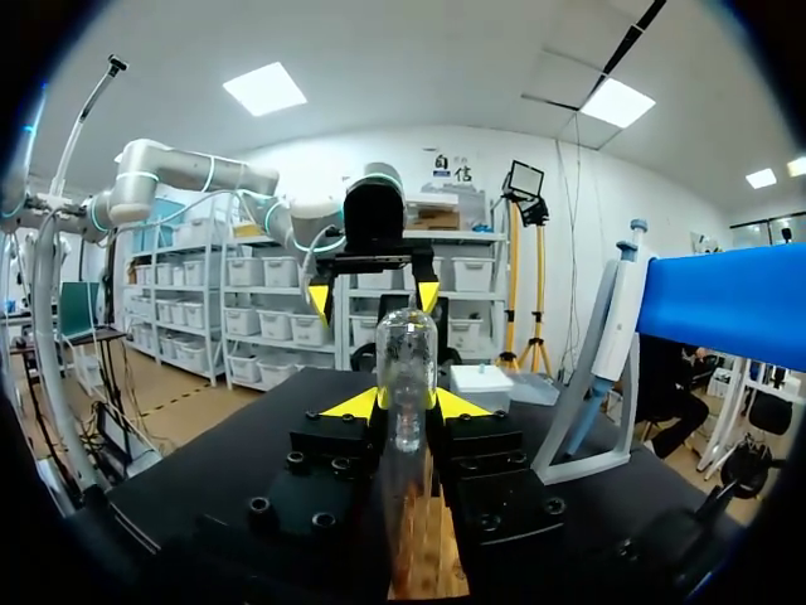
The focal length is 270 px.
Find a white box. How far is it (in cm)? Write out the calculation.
Position in the image: (474, 271)
Edges: (455, 273), (492, 275)
Span in pixels = sqrt((492 - 455)^2 + (275 - 273)^2) = 37 px
Physical span ≈ 25.7 cm
Distance from the camera = focal length * physical span / span in pixels = 270 * 25.7 / 37 = 187.5 cm
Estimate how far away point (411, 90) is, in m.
1.746
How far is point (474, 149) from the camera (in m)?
2.252
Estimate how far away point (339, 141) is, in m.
2.359
